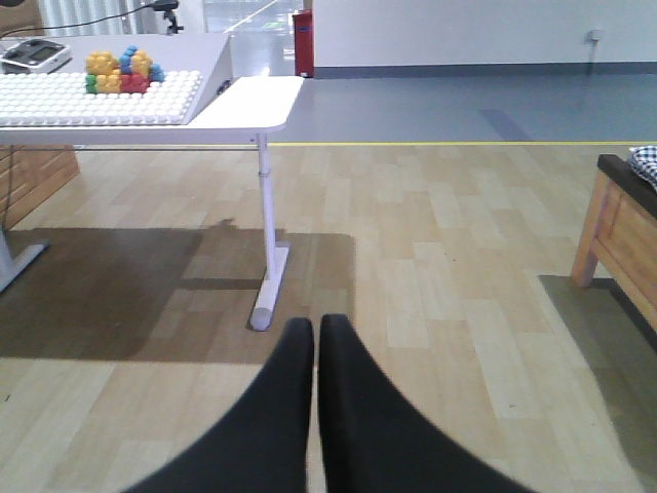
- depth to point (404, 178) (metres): 2.59
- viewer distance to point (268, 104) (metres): 1.37
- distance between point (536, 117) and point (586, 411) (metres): 2.70
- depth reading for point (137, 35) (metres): 1.52
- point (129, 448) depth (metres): 1.18
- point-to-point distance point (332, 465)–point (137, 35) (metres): 1.65
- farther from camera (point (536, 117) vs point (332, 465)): point (536, 117)
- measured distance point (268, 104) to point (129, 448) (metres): 0.91
